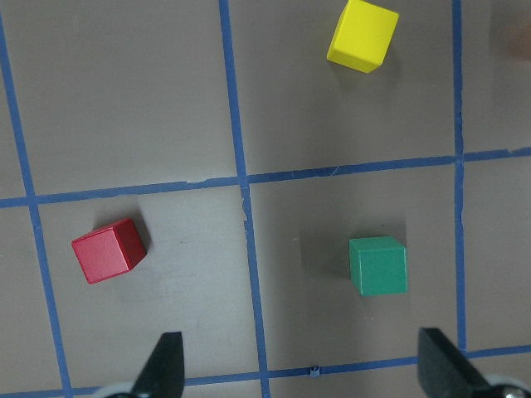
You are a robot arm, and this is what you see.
If the yellow cube at (366,25) had to be moved to sit on the centre marker, should it go right or left?

Left

Should a gripper that must stay clear of the red block at (109,252) avoid moving left from the yellow cube at (366,25), as seen by the camera?

Yes

To move the view from the red block at (109,252) over to the green block at (378,259), should the frame pan right or left?

Right

